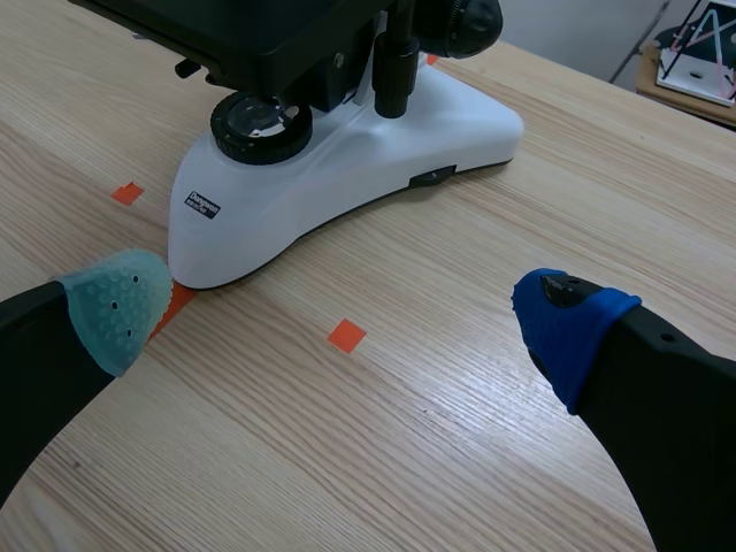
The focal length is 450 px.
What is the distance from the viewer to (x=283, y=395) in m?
0.280

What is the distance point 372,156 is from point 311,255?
0.085m

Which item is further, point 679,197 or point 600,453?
point 679,197

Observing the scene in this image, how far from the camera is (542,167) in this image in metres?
0.397

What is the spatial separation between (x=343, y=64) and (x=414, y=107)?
86 millimetres

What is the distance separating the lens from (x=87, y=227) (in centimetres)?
33.9

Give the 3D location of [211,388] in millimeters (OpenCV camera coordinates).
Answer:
(-103, 72, 280)

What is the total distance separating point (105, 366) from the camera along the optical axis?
0.095m

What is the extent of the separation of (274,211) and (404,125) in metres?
0.119

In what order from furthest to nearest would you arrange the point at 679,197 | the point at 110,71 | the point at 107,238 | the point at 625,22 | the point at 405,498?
1. the point at 625,22
2. the point at 110,71
3. the point at 679,197
4. the point at 107,238
5. the point at 405,498

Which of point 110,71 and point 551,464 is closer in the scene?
point 551,464

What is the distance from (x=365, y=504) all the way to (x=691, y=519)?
21.3 centimetres

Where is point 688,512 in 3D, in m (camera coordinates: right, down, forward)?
(0.047, 0.036, 0.067)

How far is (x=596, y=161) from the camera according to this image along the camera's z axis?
405mm

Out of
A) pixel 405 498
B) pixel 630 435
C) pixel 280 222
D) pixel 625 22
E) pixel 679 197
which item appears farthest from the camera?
pixel 625 22

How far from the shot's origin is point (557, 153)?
0.407 metres

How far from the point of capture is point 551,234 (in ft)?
1.176

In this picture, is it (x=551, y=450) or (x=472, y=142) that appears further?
(x=472, y=142)

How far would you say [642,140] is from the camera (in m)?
0.422

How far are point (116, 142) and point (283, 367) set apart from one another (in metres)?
0.260

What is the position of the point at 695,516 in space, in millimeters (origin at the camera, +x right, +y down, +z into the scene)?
(47, 36, 66)

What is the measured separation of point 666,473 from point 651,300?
304mm

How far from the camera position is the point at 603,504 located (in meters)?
0.257
